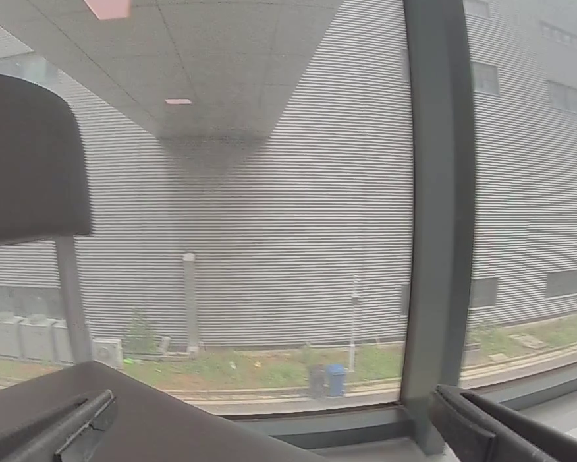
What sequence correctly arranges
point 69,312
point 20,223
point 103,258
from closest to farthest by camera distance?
point 20,223, point 69,312, point 103,258

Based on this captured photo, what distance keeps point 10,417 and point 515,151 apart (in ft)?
3.923

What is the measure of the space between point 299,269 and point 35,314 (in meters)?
0.694

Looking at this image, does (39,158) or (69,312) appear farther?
(69,312)

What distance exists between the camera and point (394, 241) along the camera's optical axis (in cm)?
84.8

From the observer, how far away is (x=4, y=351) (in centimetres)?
72.4

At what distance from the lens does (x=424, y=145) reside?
79.1 cm

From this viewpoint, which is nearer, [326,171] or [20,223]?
[20,223]

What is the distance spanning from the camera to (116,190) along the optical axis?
0.738m

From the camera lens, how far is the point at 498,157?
861 mm

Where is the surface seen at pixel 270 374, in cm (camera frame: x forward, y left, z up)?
(84.1, 4.4, -37.0)

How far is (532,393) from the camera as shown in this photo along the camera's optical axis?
86.8cm

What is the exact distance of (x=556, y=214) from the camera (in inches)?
35.68

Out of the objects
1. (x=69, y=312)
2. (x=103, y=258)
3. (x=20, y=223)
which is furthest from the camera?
(x=103, y=258)

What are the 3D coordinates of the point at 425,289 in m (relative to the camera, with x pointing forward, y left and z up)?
(0.803, -0.336, -0.143)

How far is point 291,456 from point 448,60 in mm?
787

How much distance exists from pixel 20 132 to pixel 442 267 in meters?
0.814

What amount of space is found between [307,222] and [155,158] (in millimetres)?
391

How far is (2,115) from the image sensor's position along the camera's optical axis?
1.011ft

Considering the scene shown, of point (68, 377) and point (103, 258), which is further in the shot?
point (103, 258)

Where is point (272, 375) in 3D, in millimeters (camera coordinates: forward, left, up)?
(842, 39, -376)

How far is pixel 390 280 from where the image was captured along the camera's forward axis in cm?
85.7

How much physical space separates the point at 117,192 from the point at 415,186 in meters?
0.734
